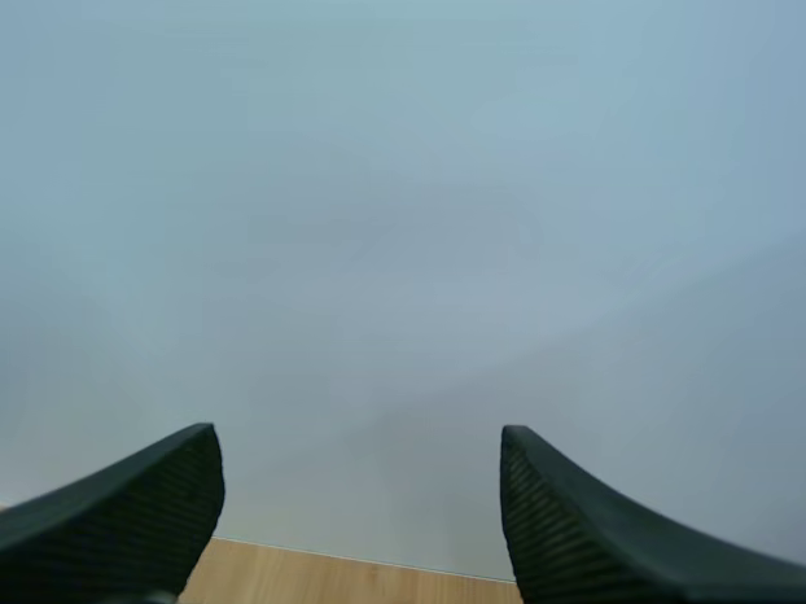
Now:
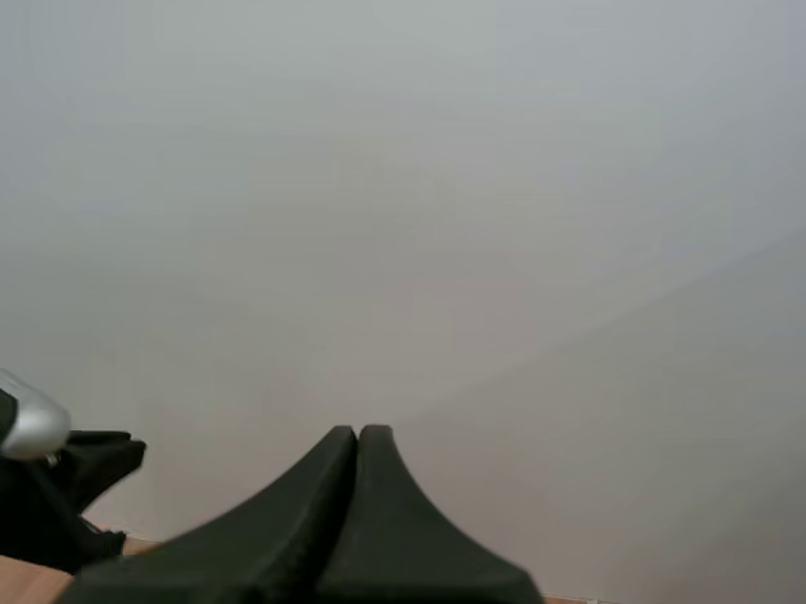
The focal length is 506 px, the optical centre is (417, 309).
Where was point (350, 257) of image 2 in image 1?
[295, 200]
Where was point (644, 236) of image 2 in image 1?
[780, 145]
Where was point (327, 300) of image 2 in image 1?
[273, 263]
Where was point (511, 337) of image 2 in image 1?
[545, 310]
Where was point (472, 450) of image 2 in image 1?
[492, 449]
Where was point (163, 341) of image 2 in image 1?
[75, 322]
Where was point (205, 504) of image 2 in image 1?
hidden
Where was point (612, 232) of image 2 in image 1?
[722, 141]
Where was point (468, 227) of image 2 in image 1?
[474, 143]
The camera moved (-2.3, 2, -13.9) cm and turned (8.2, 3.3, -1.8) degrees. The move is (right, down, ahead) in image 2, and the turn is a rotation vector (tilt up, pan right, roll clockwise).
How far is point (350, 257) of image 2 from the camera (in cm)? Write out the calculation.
Same point in image 1: (295, 200)
Lens distortion: small
Corrected for the turn = (295, 200) rotated by (-8.2, -3.3, 1.8) degrees = (269, 269)
Parallax in x = 269 - 350 = -81 px
Pixels from centre = 269 - 417 = -148 px
Depth = (focal length × move right - pixels from centre × move ahead) / parallax = (506 × (-2.3) - (-148) × (-13.9)) / (-81) = (-1163.8 - 2057.2) / (-81) = -3221 / (-81) = 39.8 cm
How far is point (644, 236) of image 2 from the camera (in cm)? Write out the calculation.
Same point in image 1: (780, 145)
Lens distortion: small
Corrected for the turn = (780, 145) rotated by (-8.2, -3.3, 1.8) degrees = (730, 237)
Parallax in x = 730 - 644 = 86 px
Pixels from centre = 730 - 417 = 313 px
Depth = (focal length × move right - pixels from centre × move ahead) / parallax = (506 × (-2.3) - 313 × (-13.9)) / 86 = (-1163.8 - (-4350.7)) / 86 = 3186.9 / 86 = 37.1 cm
